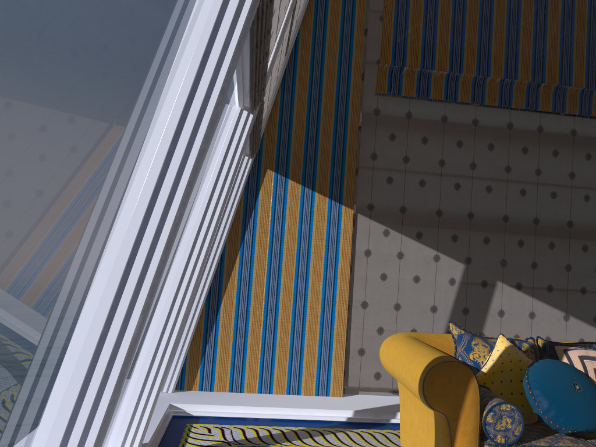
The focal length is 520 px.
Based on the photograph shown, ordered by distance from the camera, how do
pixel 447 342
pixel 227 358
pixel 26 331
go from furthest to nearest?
pixel 26 331, pixel 227 358, pixel 447 342

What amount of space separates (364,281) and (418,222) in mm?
754

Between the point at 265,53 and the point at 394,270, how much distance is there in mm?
2856

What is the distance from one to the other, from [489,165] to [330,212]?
1.62 metres

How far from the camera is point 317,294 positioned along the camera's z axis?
466cm

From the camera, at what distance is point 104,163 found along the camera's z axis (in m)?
21.3

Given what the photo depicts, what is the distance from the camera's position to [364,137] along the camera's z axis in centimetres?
482

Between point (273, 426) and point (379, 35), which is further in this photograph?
point (379, 35)

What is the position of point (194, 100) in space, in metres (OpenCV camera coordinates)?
(-0.36, -0.40, 1.60)

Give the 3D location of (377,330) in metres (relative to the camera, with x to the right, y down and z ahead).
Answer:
(0.63, 0.93, 4.73)

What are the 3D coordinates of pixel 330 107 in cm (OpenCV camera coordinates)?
(20, -112, 476)

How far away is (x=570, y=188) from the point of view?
503 cm

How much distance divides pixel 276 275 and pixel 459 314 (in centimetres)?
176

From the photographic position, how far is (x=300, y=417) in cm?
415

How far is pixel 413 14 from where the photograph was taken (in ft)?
15.7

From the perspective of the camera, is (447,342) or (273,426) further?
(273,426)

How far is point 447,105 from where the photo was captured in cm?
493

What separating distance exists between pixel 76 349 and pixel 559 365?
440cm

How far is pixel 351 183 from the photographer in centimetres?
475

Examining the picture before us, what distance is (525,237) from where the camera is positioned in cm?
495

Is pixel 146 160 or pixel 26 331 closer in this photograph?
pixel 146 160

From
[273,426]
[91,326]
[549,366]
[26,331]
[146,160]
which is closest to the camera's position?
[91,326]

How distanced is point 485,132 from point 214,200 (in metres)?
3.03
